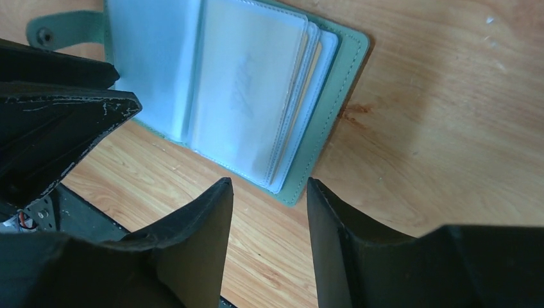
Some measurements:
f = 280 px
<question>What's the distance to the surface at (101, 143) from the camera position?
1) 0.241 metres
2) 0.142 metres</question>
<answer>1) 0.241 metres</answer>
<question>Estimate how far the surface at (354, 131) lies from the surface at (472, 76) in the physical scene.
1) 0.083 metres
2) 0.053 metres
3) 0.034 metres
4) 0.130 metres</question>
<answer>2) 0.053 metres</answer>
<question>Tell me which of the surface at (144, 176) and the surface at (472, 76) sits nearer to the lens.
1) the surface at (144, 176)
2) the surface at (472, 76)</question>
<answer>2) the surface at (472, 76)</answer>
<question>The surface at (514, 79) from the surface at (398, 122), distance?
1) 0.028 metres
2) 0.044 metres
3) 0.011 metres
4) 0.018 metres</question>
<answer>2) 0.044 metres</answer>
